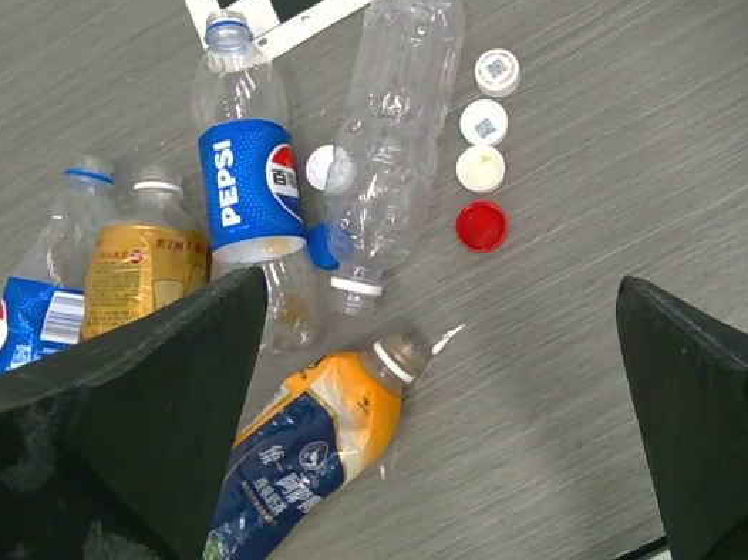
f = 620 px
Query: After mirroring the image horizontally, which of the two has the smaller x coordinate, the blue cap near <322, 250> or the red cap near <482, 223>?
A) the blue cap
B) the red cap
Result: B)
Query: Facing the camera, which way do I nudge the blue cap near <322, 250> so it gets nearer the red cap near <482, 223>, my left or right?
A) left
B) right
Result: A)
